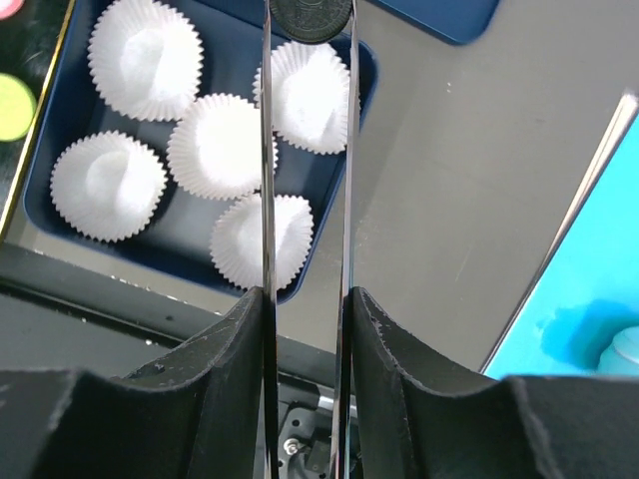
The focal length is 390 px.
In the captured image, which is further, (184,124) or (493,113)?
(493,113)

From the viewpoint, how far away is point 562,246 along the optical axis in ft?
1.11

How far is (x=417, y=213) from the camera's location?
12.76 inches

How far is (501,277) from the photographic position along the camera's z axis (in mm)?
340

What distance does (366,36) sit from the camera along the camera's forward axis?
0.30 meters

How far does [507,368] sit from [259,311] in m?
0.32

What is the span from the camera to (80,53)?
0.803 ft

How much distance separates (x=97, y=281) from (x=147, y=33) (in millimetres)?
194

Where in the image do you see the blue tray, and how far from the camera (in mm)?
[225, 50], 288 mm

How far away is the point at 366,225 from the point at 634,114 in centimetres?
24.6

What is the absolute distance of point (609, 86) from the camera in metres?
0.32

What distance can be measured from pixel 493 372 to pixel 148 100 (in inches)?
14.24

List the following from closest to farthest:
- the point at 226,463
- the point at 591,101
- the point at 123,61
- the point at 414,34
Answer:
1. the point at 226,463
2. the point at 123,61
3. the point at 414,34
4. the point at 591,101

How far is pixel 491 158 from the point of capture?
0.32 meters

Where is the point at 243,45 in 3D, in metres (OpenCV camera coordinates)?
(-0.057, -0.147, 0.288)

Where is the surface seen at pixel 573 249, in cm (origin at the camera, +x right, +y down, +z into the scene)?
(22.3, 0.6, 34.0)

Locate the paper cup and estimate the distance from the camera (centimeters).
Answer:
[310, 95], 28.1 centimeters

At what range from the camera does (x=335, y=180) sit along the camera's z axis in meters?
0.30

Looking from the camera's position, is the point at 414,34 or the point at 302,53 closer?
the point at 302,53
